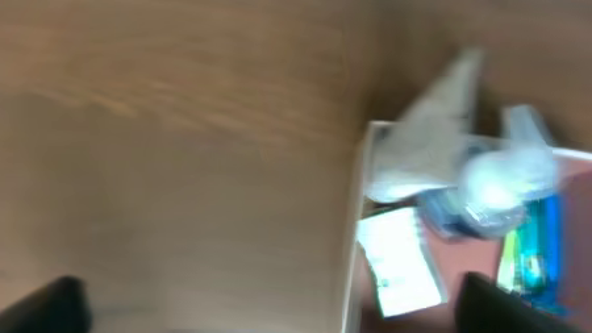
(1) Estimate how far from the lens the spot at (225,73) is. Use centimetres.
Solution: 45.0 centimetres.
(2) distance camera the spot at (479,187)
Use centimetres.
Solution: 29.7 centimetres.
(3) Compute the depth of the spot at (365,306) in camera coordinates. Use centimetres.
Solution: 40.4 centimetres.
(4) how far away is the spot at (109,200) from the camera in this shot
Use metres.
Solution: 0.422 metres.
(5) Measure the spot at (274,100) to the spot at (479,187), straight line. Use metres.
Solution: 0.223 metres.
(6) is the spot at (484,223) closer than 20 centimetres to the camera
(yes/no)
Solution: No.
